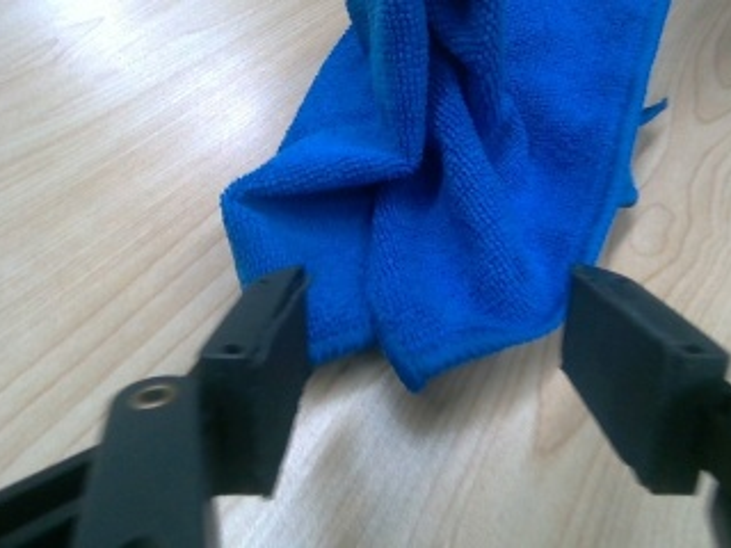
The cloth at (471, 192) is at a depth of 5 inches.
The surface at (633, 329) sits 3 inches from the camera.
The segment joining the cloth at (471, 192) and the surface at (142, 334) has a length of 4 inches.
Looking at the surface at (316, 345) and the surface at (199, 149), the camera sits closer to the surface at (316, 345).
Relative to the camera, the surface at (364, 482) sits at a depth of 5 inches.
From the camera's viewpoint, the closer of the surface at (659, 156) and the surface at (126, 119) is the surface at (659, 156).
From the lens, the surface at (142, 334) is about 6 inches away.
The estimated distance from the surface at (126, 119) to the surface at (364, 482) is 7 inches.
